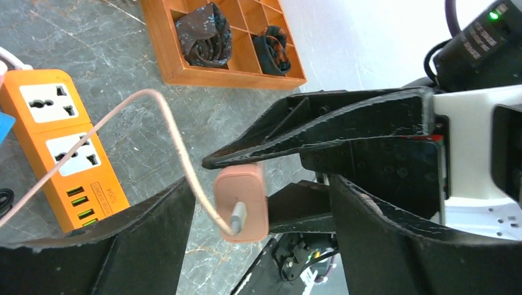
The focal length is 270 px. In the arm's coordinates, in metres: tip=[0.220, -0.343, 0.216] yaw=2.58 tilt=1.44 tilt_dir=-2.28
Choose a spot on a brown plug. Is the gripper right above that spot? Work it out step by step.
Brown plug: pixel (240, 182)
Where the gripper would land: (115, 230)
Offset right in the image: about -0.014 m, after correcting for the viewing angle (in raw pixels, the point is right of the landing spot)
Offset up in the image: about -0.004 m
Image right, in the arm's axes = (cos(yaw), sin(yaw)) = (cos(2.58), sin(2.58)) = (-0.846, 0.533)
Image up, in the arm's axes = (-sin(yaw), cos(yaw)) = (-0.533, -0.846)
Move = offset right * image right + offset up * image up = -0.014 * (-0.846, 0.533) + (-0.004) * (-0.533, -0.846) = (0.014, -0.004) m
New position = tip + move = (0.220, -0.343) + (0.014, -0.004) = (0.234, -0.347) m
Distance to move = sqrt(0.014^2 + (-0.004)^2) = 0.015 m
Lined up (within 0.02 m)? 0.015 < 0.02, so yes
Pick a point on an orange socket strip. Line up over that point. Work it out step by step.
Orange socket strip: pixel (40, 99)
Where the gripper would land: (115, 230)
Offset right in the image: about -0.099 m
Offset up in the image: about 0.091 m
Image right, in the arm's axes = (cos(yaw), sin(yaw)) = (cos(2.58), sin(2.58)) = (-0.846, 0.533)
Image up, in the arm's axes = (-sin(yaw), cos(yaw)) = (-0.533, -0.846)
Move = offset right * image right + offset up * image up = -0.099 * (-0.846, 0.533) + 0.091 * (-0.533, -0.846) = (0.035, -0.130) m
New position = tip + move = (0.220, -0.343) + (0.035, -0.130) = (0.255, -0.473) m
Distance to move = sqrt(0.035^2 + (-0.130)^2) = 0.135 m
Already lined up (within 0.02 m)? 0.135 >= 0.02, so no
